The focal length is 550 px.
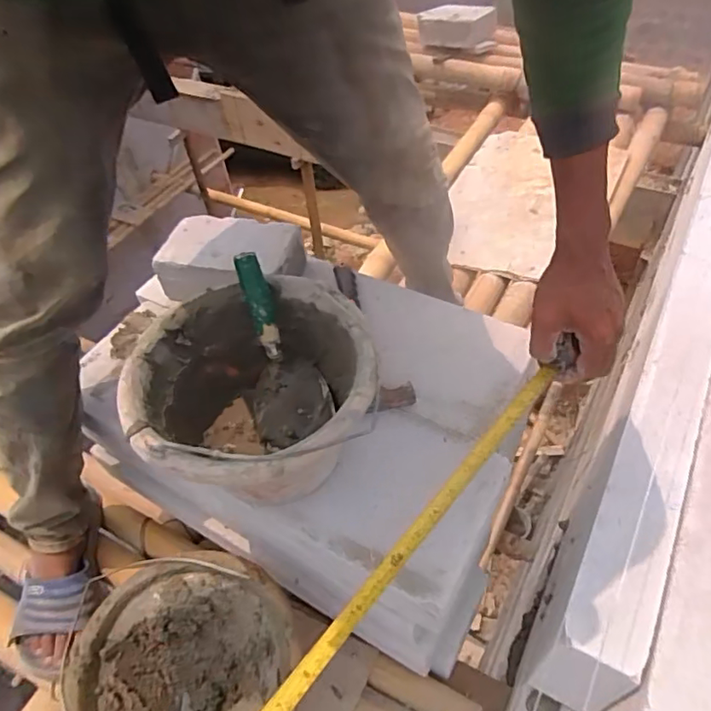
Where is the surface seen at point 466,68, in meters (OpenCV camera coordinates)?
(0.354, -0.912, 1.763)

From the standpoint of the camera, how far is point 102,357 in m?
0.80

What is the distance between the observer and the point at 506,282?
127.7cm

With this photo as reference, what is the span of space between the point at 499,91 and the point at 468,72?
123mm

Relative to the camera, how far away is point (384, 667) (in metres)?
0.73

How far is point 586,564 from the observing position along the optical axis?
1.788 ft

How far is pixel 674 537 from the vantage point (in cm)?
55.5

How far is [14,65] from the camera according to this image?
45.6cm

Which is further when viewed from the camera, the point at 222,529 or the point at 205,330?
the point at 222,529

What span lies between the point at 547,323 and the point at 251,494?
0.35 metres

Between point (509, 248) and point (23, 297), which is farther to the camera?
point (509, 248)

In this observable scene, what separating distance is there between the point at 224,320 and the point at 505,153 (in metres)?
1.26

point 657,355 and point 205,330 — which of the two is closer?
point 205,330

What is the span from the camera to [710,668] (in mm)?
483

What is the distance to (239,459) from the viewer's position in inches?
18.78

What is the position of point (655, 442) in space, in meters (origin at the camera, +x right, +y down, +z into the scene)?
(0.339, 0.098, 0.628)

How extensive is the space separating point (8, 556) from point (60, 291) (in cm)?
64.7

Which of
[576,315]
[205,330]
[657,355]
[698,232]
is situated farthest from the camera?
[698,232]

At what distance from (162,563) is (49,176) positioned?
0.43 m

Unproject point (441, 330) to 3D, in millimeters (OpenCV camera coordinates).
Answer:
(118, -35, 763)

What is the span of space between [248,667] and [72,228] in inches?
19.24

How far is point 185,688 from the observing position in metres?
0.64

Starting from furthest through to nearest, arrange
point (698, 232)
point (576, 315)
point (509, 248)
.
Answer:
point (509, 248)
point (698, 232)
point (576, 315)
